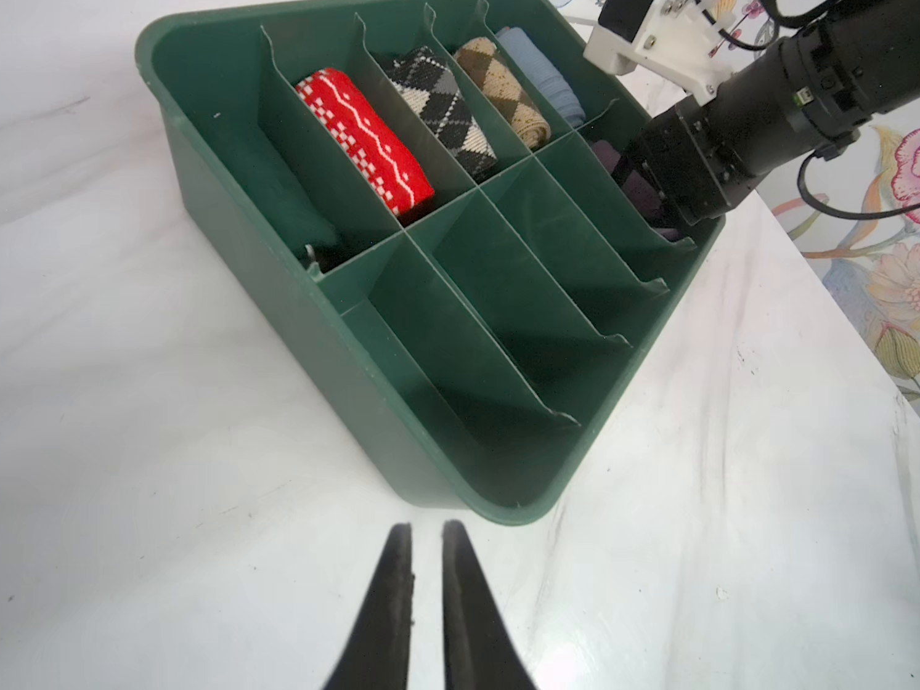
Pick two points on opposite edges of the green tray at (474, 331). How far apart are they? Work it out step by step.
Real size: about 23.7 cm
Edges: (296, 1), (606, 418)
Apparent size = sqrt((606 - 296)^2 + (418 - 1)^2) = 520 px
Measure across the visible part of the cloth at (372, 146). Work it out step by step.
Real size: about 8.8 cm
Edges: (314, 73), (418, 204)
Apparent size = sqrt((418 - 314)^2 + (204 - 73)^2) = 167 px
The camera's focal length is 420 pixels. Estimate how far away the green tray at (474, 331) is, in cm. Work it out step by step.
Depth = focal length * real size / apparent size = 420 * 23.7 / 520 = 19.1 cm
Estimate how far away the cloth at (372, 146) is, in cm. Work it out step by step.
Depth = focal length * real size / apparent size = 420 * 8.8 / 167 = 22.1 cm
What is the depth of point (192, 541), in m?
0.172
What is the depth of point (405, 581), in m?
0.075
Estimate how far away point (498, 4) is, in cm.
31.4
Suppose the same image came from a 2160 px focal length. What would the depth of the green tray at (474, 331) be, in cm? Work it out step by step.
Depth = focal length * real size / apparent size = 2160 * 23.7 / 520 = 98.4 cm
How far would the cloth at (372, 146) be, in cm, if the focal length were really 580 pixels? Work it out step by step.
Depth = focal length * real size / apparent size = 580 * 8.8 / 167 = 30.6 cm
